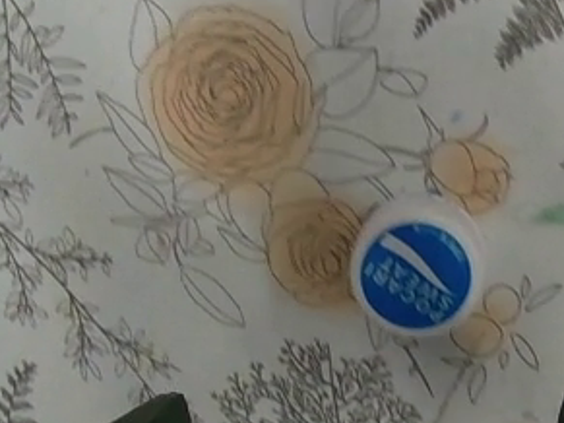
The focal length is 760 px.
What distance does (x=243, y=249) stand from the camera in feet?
0.619

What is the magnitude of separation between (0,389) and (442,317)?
4.98 inches

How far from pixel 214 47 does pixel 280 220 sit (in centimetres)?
4.1

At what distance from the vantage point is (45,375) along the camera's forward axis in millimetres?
211

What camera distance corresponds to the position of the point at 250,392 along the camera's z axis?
7.78 inches

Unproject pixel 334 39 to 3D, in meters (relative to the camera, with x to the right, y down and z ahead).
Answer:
(0.012, -0.037, 0.172)

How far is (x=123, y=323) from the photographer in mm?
202

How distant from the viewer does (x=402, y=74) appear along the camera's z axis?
0.170m

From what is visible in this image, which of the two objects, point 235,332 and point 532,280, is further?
point 235,332

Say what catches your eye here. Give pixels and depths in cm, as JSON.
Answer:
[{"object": "blue-and-white bottle cap", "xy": [415, 270], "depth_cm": 16.3}]

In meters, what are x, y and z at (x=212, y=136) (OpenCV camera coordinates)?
(-0.016, -0.017, 0.184)

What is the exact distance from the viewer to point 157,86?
18.4cm

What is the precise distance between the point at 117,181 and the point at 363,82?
0.064 meters

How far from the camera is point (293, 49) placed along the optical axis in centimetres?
17.5

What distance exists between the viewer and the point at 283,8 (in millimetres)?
173

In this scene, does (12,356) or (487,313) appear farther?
(12,356)

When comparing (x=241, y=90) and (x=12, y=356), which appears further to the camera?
(x=12, y=356)

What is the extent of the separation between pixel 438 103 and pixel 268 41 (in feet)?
0.131
